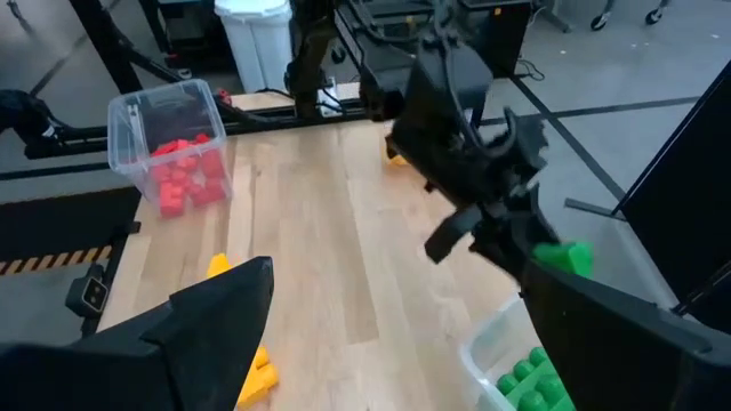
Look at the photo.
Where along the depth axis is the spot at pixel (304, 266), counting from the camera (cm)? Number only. 62.8
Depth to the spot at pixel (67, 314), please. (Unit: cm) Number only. 147.5
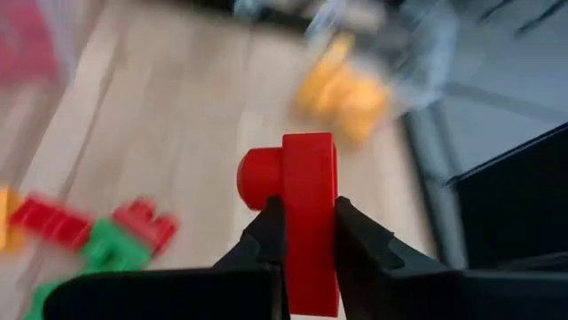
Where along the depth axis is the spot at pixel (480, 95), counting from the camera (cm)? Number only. 231.9
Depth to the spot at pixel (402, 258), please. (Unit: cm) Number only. 6.4
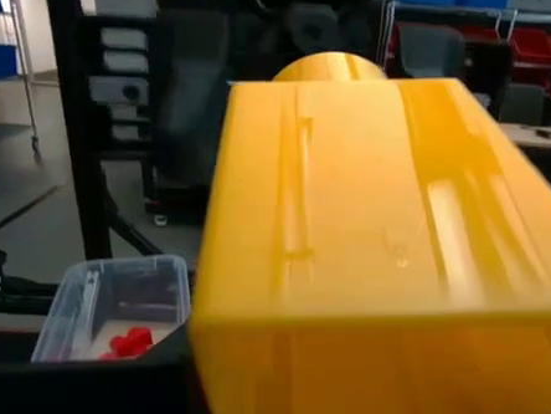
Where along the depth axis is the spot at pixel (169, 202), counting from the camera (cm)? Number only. 304.6
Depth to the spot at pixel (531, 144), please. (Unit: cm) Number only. 301.1
